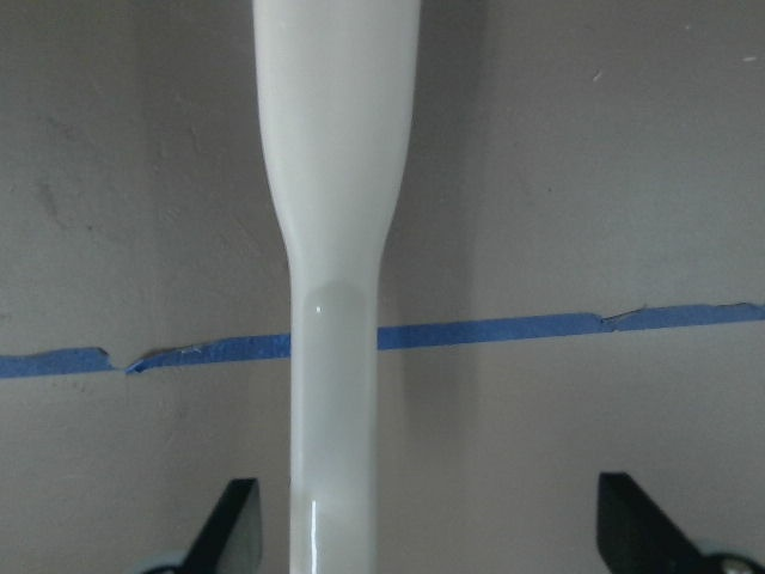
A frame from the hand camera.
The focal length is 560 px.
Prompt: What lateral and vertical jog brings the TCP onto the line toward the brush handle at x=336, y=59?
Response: The move is 2.3 centimeters to the left and 11.4 centimeters up.

